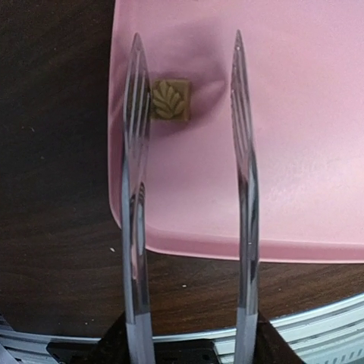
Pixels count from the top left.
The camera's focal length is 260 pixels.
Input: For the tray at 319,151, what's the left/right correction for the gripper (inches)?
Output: right 3.0 in
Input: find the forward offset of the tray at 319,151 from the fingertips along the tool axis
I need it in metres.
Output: approx. 0.074 m
